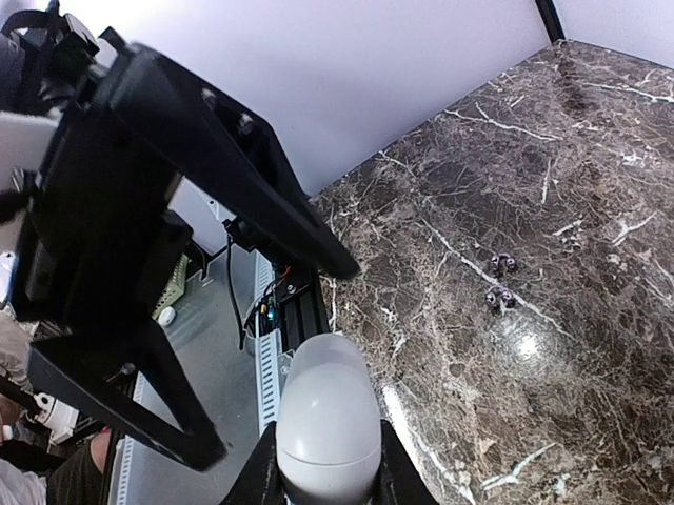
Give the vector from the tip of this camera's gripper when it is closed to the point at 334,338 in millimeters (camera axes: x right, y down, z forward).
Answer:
(2, -26, 13)

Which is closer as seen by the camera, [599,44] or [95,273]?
[95,273]

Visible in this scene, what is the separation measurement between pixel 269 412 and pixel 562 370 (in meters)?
0.346

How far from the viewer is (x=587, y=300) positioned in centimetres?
28.4

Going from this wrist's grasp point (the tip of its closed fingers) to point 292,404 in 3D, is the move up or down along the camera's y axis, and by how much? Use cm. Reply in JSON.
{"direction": "up", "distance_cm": 1.7}

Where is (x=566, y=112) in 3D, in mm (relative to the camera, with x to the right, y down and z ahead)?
(377, -223, 453)

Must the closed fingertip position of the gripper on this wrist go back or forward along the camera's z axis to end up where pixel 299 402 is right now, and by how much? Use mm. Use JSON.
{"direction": "back", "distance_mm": 17}

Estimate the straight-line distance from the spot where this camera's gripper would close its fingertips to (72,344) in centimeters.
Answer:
9.8

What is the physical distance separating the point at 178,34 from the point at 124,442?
797 mm

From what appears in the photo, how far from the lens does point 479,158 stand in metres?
0.511

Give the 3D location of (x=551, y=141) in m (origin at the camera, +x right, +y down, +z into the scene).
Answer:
(0.326, -0.162, 0.437)

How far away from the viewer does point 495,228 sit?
1.350ft

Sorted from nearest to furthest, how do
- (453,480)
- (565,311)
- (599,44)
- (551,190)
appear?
(453,480) < (565,311) < (551,190) < (599,44)

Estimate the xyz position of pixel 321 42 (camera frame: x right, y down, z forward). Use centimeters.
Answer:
(-1.0, -39.9, 60.4)

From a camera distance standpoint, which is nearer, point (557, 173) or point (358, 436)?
point (358, 436)

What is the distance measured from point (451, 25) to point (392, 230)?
47.2cm

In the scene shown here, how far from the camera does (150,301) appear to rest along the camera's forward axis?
5.86 inches

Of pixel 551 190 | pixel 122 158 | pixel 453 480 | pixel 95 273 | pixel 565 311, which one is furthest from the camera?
pixel 551 190

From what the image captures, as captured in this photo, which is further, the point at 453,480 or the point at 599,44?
the point at 599,44

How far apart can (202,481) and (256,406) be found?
0.454ft

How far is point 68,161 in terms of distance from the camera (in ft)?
0.284

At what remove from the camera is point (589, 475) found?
191 millimetres

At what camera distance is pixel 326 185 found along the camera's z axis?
776mm

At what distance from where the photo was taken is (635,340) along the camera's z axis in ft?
0.752

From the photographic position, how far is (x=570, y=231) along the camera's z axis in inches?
13.38

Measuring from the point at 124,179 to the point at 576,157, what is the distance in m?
0.505

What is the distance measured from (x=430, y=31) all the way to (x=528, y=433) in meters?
0.706
